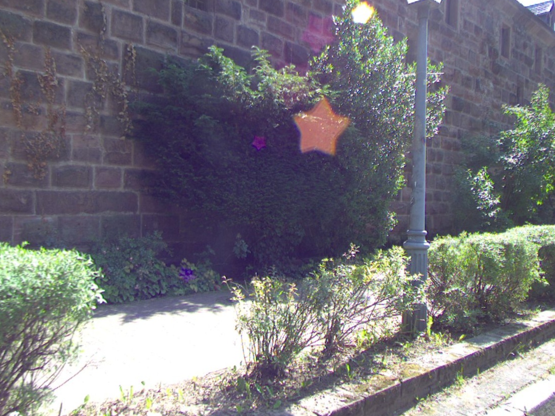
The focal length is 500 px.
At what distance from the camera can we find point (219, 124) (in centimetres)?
778

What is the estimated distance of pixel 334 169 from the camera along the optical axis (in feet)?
30.2

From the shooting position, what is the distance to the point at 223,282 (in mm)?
7954

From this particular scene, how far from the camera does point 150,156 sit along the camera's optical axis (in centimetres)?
818

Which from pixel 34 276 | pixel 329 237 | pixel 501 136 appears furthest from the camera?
pixel 501 136

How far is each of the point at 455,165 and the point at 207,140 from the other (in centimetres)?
1117

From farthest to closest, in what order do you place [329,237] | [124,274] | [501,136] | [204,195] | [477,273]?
[501,136], [329,237], [204,195], [124,274], [477,273]

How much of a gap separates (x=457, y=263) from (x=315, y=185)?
3.61 m

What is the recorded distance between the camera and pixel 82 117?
24.0 ft

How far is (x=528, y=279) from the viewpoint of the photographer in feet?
19.1

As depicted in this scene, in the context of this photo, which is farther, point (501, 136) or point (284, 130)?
point (501, 136)

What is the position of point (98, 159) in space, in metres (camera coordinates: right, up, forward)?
(-2.80, 0.73, 7.51)

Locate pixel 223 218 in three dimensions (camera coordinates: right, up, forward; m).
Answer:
(-0.93, -0.17, 8.46)

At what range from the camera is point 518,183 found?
597 inches

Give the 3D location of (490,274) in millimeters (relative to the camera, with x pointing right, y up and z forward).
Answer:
(1983, -601, 4965)

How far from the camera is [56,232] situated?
7.06 m

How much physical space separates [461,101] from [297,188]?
10.5 meters

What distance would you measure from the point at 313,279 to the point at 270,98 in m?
3.01

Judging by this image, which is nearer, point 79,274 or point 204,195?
point 79,274

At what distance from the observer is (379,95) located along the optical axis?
31.5ft

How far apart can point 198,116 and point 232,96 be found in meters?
0.63

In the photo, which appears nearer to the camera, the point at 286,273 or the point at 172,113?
the point at 172,113

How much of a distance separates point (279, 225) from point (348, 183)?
1.88 meters
